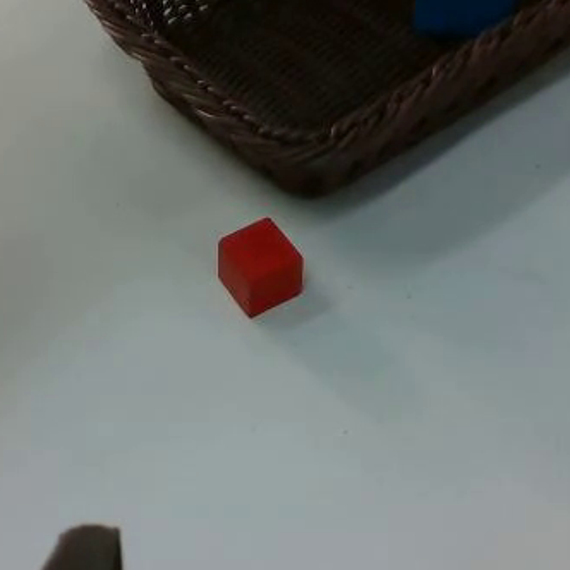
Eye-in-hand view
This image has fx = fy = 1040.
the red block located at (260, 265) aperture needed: 38 mm
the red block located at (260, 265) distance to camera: 469 mm
